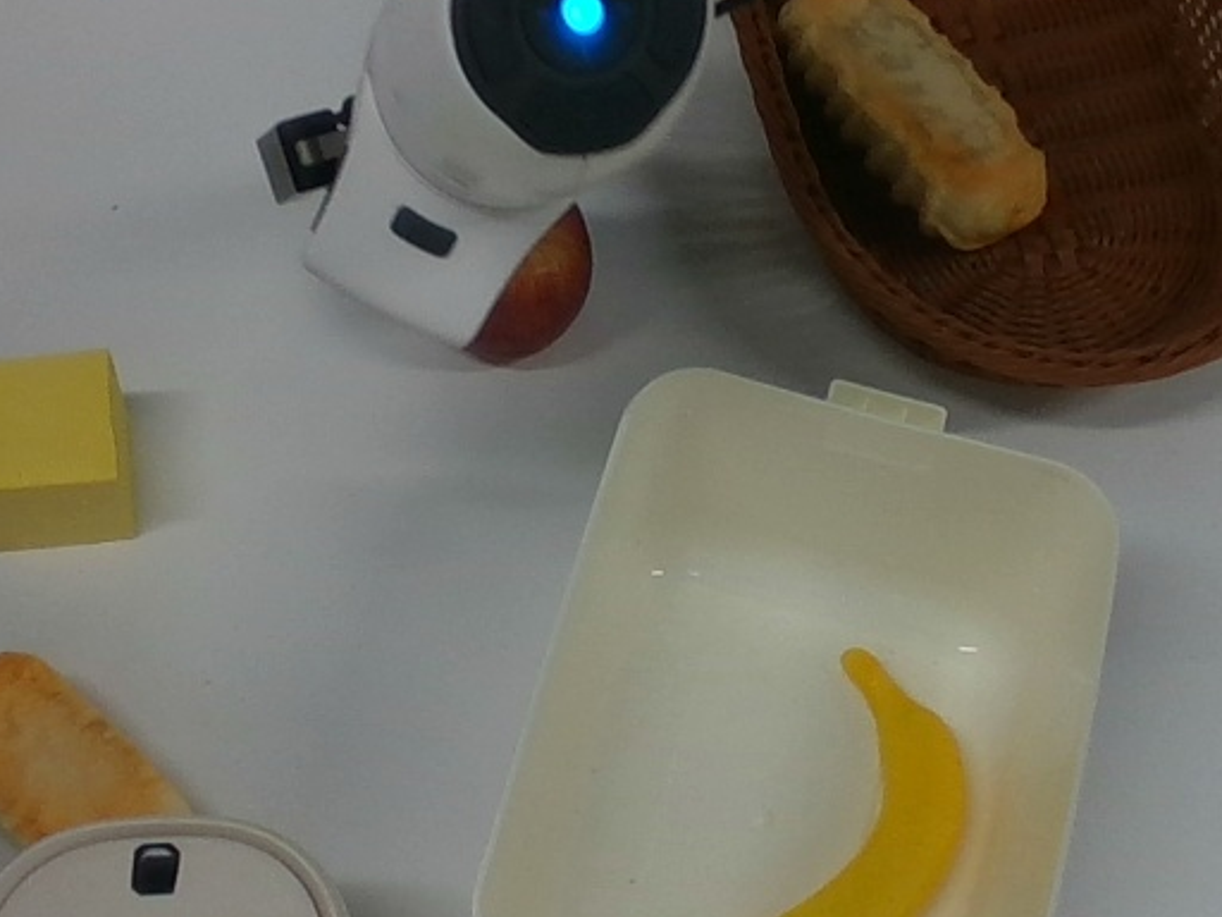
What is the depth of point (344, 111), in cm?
82.1
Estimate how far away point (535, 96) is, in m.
0.554
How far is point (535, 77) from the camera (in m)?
0.552
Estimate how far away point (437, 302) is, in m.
0.702
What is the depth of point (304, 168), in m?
0.784
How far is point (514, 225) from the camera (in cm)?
69.3
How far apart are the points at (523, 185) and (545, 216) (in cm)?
9.5
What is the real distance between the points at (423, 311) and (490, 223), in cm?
3.7
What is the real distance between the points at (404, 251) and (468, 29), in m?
0.155
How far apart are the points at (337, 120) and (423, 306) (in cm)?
15.4
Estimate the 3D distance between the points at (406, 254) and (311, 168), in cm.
10.5
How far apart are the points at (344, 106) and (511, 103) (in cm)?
27.9
